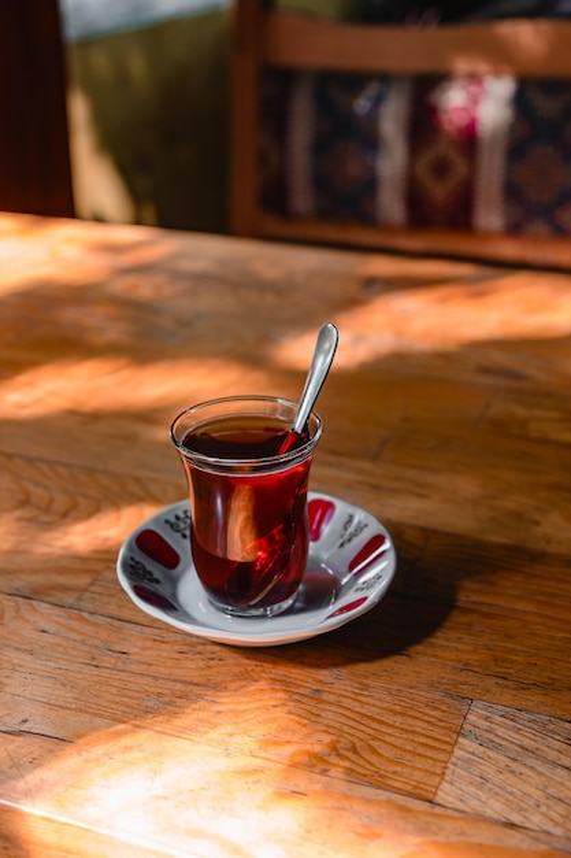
Guess how far the metal spoon at (316, 374) is from the lens. (in cm) Just the number.
Answer: 65.0
How far is it from the metal spoon at (316, 374) over to the patterned saucer at (319, 594) (cm)? Just the number.
Answer: 8.9
Q: distance between pixel (41, 705) and the clear glass cup at (247, 500) (cm)? Just the number.
Answer: 10.8
Pixel (41, 705) or pixel (399, 405), which one's closer?
Answer: pixel (41, 705)
i need the depth for the patterned saucer at (319, 594)
(in cm) Just the number.
Answer: 63.1
What's the depth to the clear glass cup at (247, 500) (cm)? Just the number.
Answer: 60.9
